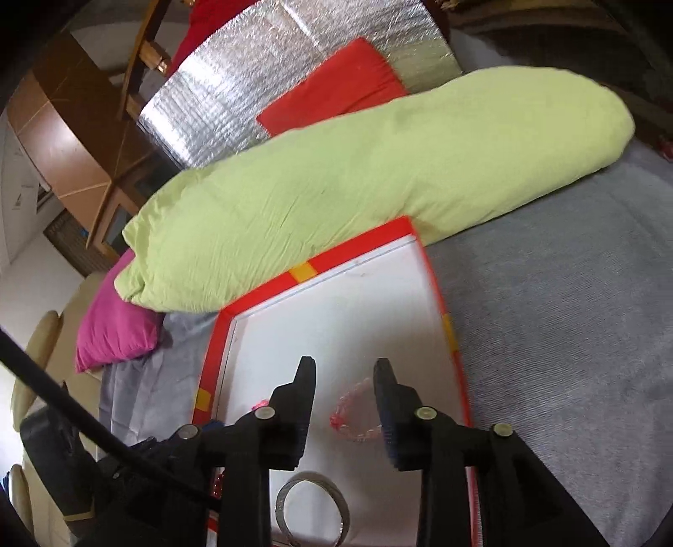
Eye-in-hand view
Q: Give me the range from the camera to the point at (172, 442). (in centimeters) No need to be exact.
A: 6 cm.
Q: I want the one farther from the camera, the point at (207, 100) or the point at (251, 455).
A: The point at (207, 100).
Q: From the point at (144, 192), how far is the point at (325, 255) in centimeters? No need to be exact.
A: 85 cm.
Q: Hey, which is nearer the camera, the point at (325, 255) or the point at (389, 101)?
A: The point at (325, 255).
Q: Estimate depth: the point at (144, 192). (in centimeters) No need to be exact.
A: 66 cm.
